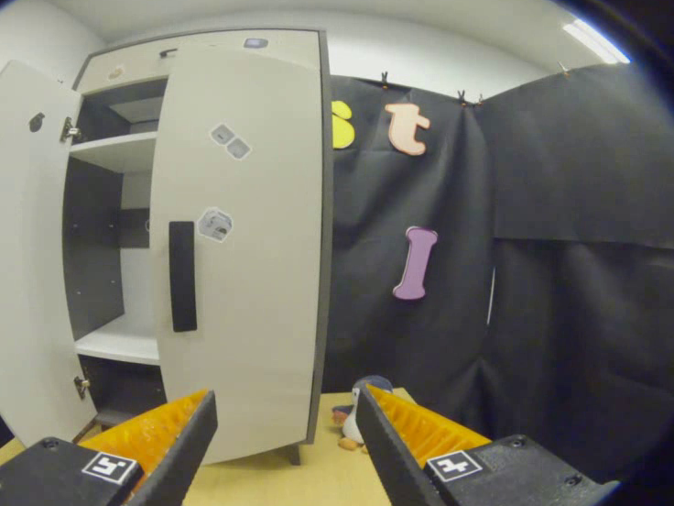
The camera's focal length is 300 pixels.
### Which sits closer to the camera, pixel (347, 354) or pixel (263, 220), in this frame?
Pixel (263, 220)

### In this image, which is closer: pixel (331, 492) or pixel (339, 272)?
Pixel (331, 492)

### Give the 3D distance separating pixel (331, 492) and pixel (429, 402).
74.8cm

